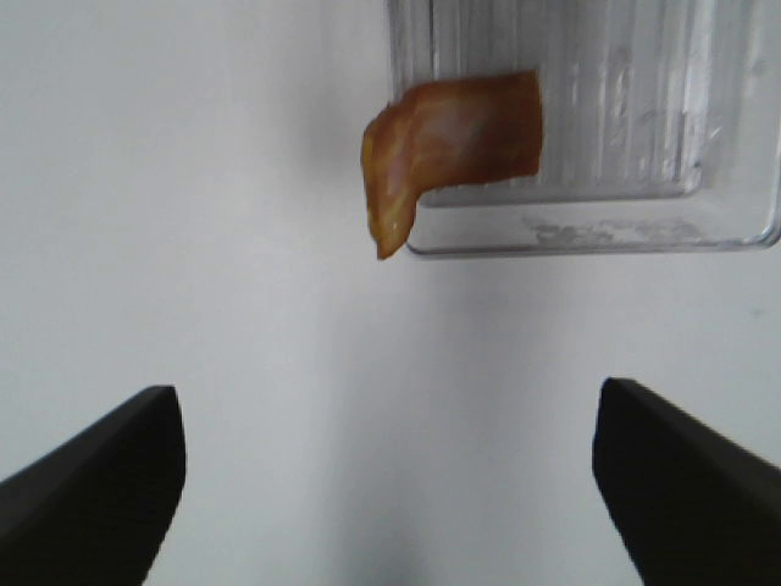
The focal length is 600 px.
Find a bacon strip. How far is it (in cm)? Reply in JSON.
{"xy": [465, 131], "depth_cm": 24.3}
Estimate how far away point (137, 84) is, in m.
0.245
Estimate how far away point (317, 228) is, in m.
0.263
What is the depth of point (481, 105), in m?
0.241
